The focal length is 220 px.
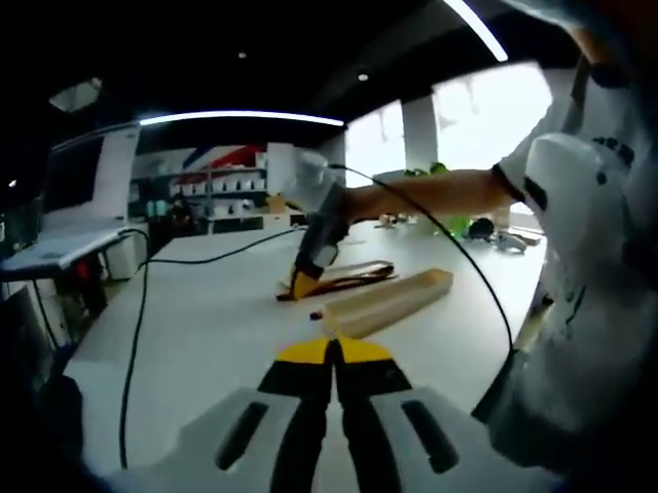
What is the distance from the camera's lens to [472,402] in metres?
0.10

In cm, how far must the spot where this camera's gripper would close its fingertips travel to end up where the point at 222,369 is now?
11.9

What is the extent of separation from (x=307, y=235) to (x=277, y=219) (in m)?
2.73

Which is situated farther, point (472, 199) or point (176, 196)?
point (176, 196)

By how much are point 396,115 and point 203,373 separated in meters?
3.84

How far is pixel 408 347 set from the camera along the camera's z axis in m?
0.19

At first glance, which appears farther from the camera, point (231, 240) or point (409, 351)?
point (231, 240)

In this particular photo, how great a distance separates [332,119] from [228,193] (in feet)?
9.17

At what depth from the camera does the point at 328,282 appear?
352 mm

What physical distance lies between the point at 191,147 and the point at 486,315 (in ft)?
18.65

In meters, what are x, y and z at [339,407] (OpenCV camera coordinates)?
(0.003, 0.117, 0.122)

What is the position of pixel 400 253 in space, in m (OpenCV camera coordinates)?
(0.186, 0.025, 0.594)

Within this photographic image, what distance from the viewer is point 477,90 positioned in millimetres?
1701

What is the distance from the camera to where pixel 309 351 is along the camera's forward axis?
3.61 inches

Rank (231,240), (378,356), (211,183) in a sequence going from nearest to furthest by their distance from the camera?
(378,356) < (231,240) < (211,183)

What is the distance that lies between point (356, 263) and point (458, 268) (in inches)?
9.47

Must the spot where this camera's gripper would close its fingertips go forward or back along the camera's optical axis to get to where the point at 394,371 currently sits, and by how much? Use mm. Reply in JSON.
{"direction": "back", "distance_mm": 53}

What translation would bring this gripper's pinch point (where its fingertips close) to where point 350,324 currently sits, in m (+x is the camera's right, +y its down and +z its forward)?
(0.018, 0.030, 0.083)

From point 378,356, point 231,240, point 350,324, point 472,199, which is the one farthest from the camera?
point 231,240

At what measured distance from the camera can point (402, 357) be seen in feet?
0.57

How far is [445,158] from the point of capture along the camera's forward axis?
242.8cm

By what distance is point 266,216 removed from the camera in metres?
2.84

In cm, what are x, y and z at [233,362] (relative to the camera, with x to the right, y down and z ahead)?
(-9.5, 11.0, 16.3)

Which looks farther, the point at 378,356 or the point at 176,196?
the point at 176,196

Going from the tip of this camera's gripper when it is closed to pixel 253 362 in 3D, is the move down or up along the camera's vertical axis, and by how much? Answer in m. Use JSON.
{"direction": "down", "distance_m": 0.058}

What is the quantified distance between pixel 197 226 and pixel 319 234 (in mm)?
4803

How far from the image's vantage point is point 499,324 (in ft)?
0.65
